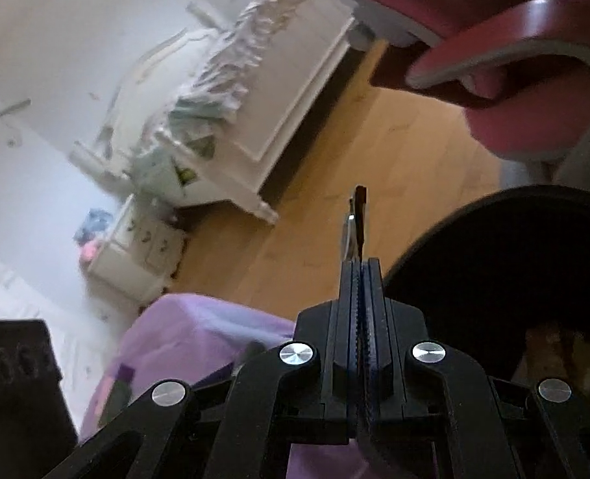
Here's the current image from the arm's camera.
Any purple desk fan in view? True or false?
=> False
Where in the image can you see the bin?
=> (531, 239)
